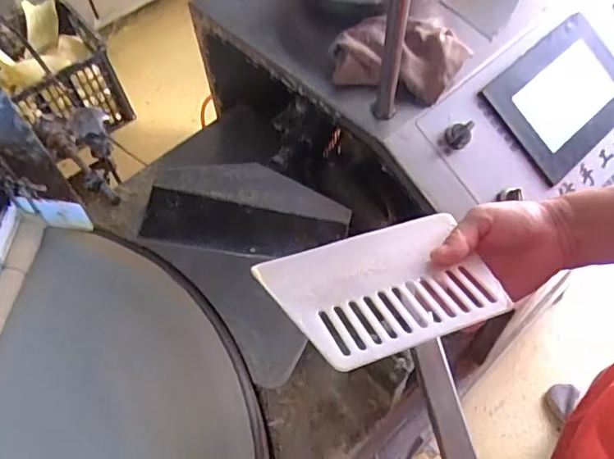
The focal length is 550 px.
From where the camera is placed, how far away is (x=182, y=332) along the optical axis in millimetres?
649

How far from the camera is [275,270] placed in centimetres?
40.6

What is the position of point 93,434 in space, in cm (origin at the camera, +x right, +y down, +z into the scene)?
(-23.6, 22.6, 60.6)

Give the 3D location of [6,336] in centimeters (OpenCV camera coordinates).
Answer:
(-35.5, 12.6, 64.9)

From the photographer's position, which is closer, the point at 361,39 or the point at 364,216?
the point at 361,39

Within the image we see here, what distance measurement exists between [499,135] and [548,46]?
0.17 meters

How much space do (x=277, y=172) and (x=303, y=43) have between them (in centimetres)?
20.4

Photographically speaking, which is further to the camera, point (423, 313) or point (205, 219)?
point (205, 219)

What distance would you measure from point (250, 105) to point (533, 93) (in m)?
0.45

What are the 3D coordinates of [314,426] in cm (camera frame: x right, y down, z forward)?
(0.9, 22.6, 62.9)

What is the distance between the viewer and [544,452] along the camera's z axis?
4.009 ft

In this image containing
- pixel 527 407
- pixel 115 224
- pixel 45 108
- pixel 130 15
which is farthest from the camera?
pixel 130 15

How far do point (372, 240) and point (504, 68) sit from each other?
39.1 cm

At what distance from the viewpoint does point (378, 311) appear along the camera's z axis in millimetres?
380

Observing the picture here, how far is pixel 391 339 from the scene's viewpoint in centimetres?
35.7

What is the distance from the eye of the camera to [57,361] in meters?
0.64

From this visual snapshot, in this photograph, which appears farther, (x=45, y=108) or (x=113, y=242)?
(x=45, y=108)

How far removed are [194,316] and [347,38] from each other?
1.250 ft

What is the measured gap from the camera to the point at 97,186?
829 millimetres

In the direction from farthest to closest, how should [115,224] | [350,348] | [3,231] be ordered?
1. [115,224]
2. [3,231]
3. [350,348]

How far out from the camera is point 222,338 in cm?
63.7

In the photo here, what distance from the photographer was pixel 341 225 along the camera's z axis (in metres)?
0.69

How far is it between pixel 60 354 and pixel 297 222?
1.051ft
